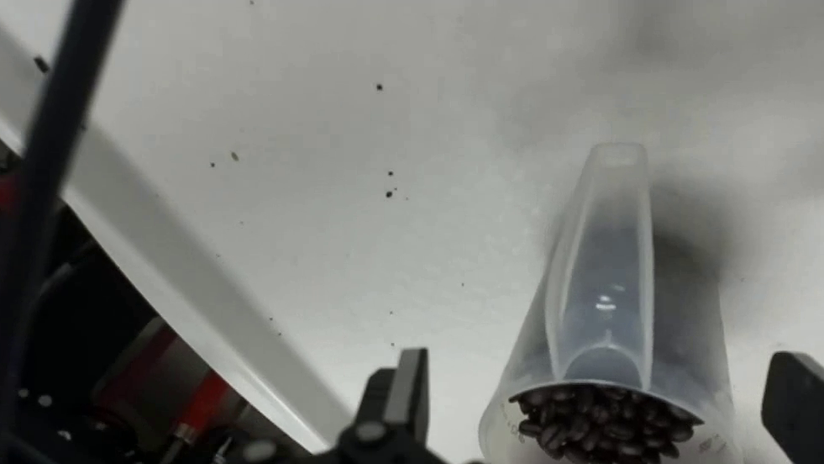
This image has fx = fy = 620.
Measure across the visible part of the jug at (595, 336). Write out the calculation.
Real span ≈ 7.8 cm
Edge pixels: (513, 348), (720, 318)
Span in pixels = √((720 - 513)² + (348 - 318)²) = 209 px
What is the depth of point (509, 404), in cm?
21.2
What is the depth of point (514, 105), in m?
0.22
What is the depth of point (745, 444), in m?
0.32
